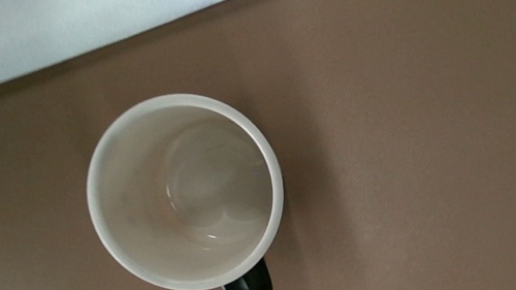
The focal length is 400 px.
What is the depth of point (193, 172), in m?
0.275
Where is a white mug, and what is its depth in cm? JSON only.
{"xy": [185, 191], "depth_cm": 27.7}
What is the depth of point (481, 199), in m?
0.275
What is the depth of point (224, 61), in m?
0.266
